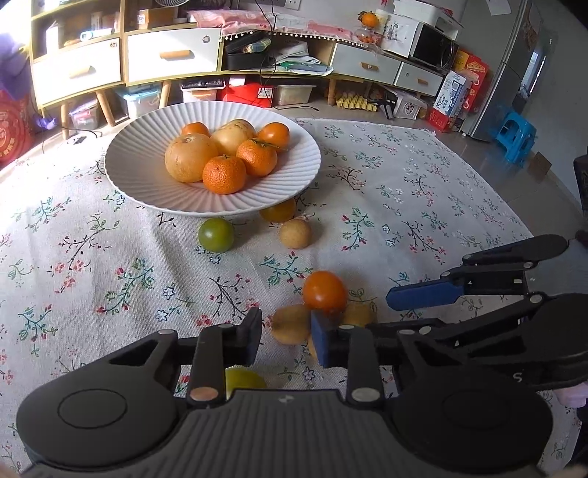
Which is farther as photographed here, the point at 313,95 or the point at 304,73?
the point at 313,95

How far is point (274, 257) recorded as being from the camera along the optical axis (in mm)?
210

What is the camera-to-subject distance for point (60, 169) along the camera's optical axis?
0.22 m

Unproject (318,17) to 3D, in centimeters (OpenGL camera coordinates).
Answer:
(16.9, 121.0, -102.2)

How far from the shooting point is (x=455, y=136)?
5.104 ft

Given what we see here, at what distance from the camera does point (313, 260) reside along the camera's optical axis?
0.21m

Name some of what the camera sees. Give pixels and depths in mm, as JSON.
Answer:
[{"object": "desk", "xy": [404, 191], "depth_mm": 306}, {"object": "pale green fruit", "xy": [244, 381], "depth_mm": 126}, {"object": "plate", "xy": [147, 183], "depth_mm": 201}]

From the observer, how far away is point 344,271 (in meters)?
0.21

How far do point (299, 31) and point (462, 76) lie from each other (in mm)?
1164

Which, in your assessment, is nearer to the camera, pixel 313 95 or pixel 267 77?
pixel 267 77

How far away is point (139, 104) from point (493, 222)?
118.3 centimetres

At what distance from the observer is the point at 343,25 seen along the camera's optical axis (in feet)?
3.53

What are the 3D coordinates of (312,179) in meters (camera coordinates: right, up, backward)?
(0.021, 0.058, -0.214)

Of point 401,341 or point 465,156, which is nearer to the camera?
point 401,341

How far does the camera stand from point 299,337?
0.508 feet

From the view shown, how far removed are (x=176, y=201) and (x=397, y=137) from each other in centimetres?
39.4

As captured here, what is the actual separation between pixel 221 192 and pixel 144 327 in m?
0.12

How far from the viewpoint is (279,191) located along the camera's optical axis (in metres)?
0.21
